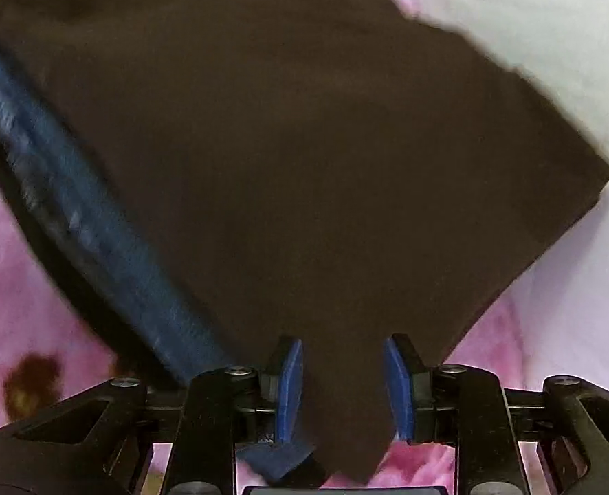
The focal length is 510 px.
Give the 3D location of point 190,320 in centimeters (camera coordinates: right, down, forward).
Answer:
(-5.0, 3.1, 21.9)

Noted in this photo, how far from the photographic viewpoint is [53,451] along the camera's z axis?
64 mm

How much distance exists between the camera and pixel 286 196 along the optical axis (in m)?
0.231

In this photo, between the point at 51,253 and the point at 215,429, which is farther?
the point at 51,253

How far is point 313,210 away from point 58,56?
15.0 centimetres

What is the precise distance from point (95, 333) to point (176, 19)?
7.62 inches

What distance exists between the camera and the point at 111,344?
0.296m

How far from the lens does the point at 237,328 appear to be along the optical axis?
8.44 inches

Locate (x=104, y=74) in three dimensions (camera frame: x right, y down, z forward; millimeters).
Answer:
(-98, -82, 227)

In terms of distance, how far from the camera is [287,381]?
0.100m

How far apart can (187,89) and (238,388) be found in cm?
18.2

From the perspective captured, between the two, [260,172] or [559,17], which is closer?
[260,172]

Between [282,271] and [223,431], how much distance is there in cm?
15.1

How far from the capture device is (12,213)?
31.9cm

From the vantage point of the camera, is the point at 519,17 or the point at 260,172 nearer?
the point at 260,172

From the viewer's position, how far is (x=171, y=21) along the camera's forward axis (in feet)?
0.844

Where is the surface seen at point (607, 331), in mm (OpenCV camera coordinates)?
(211, 62, 315)

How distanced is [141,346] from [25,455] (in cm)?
23.5

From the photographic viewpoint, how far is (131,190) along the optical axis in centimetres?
21.9

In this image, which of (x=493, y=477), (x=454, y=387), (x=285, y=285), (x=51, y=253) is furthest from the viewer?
(x=51, y=253)

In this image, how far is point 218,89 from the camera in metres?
0.241

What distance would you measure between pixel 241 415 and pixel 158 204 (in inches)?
5.98

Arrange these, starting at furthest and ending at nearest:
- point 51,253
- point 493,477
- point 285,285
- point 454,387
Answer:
point 51,253 > point 285,285 > point 454,387 > point 493,477
